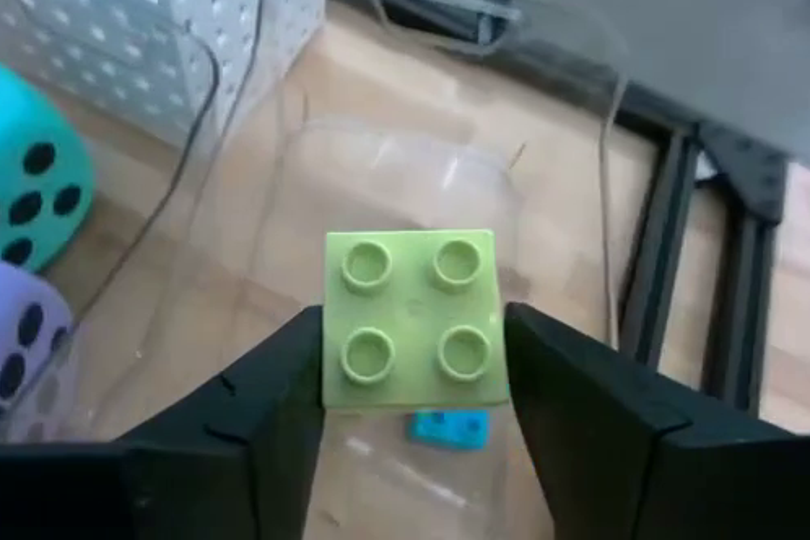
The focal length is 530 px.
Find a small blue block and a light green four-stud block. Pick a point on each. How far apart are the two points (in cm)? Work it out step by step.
Small blue block: at (448, 426), depth ≈ 23.9 cm
Light green four-stud block: at (409, 340), depth ≈ 9.3 cm
Offset in the image plane ≈ 7.0 cm
Depth offset = 23.9 - 9.3 = 14.6 cm
Distance = √(offset in the image plane² + depth offset²) = √(7.0² + 14.6²) = 16.2 cm
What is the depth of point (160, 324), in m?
0.266
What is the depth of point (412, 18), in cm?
37.7
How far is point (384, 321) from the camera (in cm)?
9.4
